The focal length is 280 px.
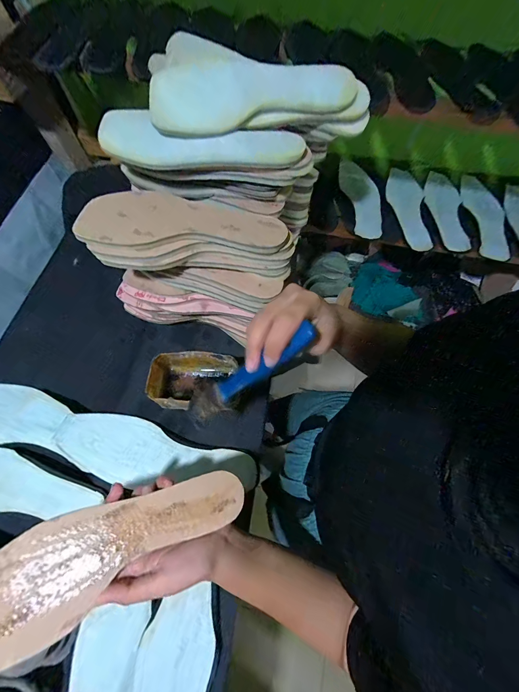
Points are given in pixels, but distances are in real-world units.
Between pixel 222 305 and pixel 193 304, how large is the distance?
0.04 m

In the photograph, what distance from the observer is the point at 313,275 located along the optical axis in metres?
0.82

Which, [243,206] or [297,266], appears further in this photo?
[297,266]

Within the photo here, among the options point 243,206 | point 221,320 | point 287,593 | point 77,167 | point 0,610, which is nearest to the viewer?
point 0,610

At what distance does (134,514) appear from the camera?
10.09 inches

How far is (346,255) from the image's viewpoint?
88.3cm

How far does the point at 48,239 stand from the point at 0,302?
0.714 ft

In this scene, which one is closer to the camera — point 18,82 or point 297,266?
point 18,82

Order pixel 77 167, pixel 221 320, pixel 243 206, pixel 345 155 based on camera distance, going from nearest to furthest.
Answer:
pixel 243 206
pixel 221 320
pixel 77 167
pixel 345 155

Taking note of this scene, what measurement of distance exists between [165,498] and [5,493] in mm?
278

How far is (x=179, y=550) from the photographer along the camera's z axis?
0.808 ft

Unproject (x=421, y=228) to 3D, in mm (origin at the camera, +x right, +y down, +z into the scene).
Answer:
(368, -267, 628)

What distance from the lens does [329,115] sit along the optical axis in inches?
13.50

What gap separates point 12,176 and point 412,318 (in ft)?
3.42

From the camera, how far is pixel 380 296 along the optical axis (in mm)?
830

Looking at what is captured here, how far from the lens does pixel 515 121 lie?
0.45 m

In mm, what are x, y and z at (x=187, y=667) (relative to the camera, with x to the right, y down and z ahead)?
(-81, 360, 308)

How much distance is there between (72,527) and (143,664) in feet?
0.69

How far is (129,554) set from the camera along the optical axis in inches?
9.57

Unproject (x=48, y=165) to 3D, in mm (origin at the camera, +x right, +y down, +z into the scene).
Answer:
(-547, -468, 715)

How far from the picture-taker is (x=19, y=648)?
205 millimetres

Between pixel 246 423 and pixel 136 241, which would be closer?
pixel 136 241

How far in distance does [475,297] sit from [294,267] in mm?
520
